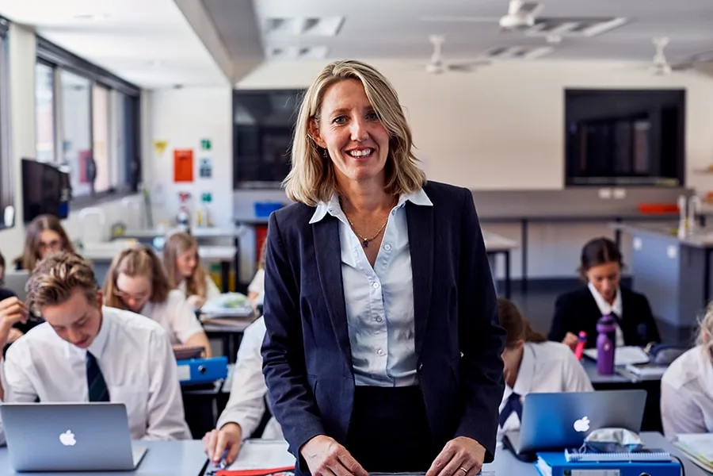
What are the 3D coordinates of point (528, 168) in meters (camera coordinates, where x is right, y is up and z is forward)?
(2.13, 0.86, 10.19)

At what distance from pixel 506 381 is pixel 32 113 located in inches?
163

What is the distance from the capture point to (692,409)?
270cm

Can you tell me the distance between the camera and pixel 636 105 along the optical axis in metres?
10.4

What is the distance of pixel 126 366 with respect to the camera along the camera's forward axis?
2.72m

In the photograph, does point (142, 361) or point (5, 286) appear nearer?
point (142, 361)

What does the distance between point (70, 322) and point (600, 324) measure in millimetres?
2136

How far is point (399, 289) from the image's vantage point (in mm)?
1566

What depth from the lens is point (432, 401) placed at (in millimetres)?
1561

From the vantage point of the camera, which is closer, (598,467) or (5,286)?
(598,467)

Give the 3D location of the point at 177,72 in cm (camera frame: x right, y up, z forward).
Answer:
(-175, 162, 807)

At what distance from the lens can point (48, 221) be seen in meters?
4.95

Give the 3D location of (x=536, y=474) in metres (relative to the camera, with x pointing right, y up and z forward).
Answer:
(0.48, -0.62, 2.18)

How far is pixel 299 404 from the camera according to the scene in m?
1.58

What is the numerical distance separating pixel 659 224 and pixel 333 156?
27.1 feet

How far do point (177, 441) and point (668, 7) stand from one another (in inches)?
208

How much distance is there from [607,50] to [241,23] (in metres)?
4.07

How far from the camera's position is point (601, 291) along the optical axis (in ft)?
14.0

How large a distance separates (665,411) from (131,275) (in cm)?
236

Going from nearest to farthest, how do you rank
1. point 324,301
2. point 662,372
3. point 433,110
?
point 324,301 → point 662,372 → point 433,110

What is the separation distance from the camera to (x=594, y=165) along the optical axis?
1027 centimetres

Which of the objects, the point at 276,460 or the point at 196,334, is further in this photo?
the point at 196,334

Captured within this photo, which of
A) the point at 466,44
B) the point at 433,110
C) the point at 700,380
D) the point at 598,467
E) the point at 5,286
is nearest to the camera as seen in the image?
the point at 598,467
